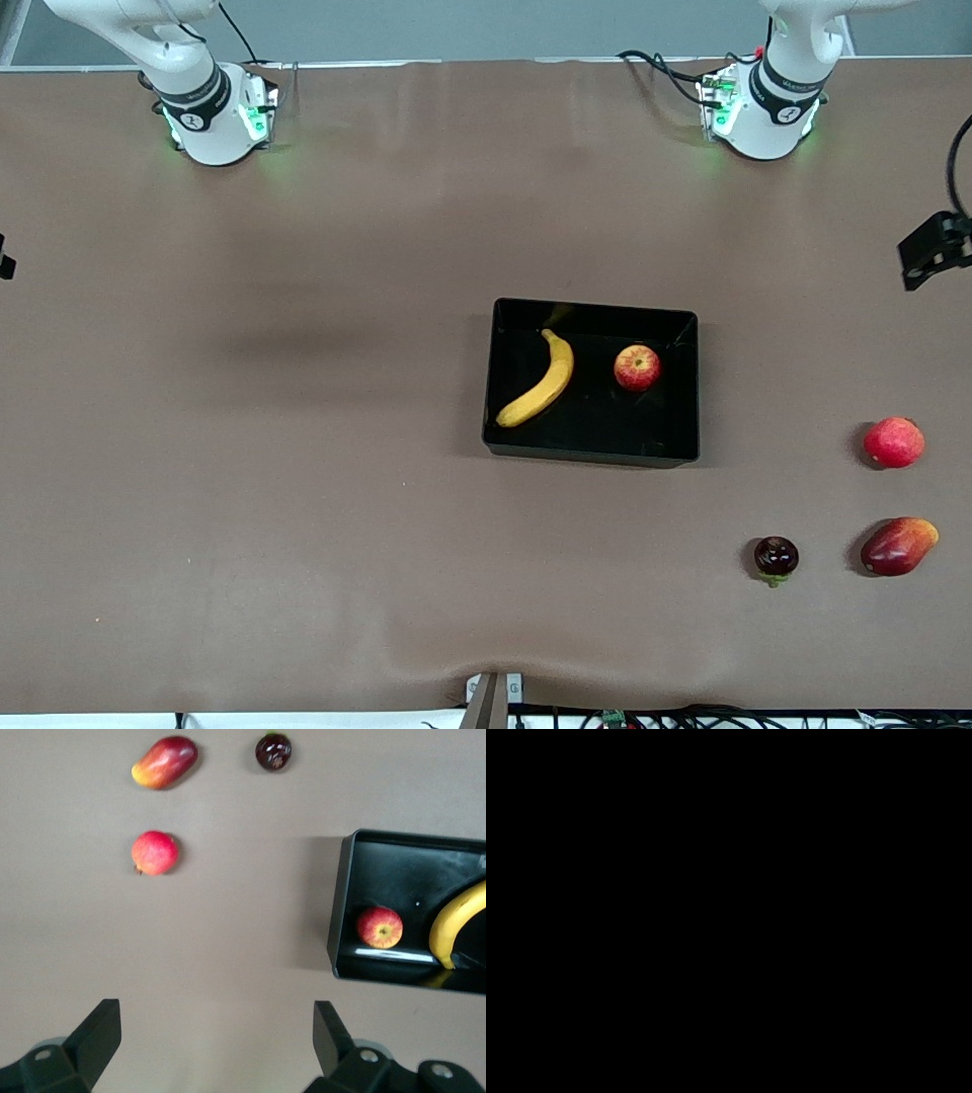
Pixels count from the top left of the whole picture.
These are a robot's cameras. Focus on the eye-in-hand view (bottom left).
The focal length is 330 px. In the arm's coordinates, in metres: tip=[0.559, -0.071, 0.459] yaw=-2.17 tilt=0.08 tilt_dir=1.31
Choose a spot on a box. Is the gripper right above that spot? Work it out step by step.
Box: at (342, 905)
Going straight down, the gripper lands at: (251, 897)
Error right in the picture ≈ 0.149 m
Error up in the picture ≈ -0.002 m
Picture right, in the arm's axes = (cos(yaw), sin(yaw)) = (cos(-2.17), sin(-2.17)) = (-0.564, -0.826)
Picture up, in the arm's axes = (-sin(yaw), cos(yaw)) = (0.826, -0.564)
Move = error right * picture right + error up * picture up = 0.149 * (-0.564, -0.826) + (-0.002) * (0.826, -0.564) = (-0.086, -0.122) m
New position = tip + move = (0.559, -0.071) + (-0.086, -0.122) = (0.473, -0.193) m
Distance to move = sqrt((-0.086)^2 + (-0.122)^2) = 0.149 m
Lined up (within 0.02 m)? 0.149 >= 0.02, so no
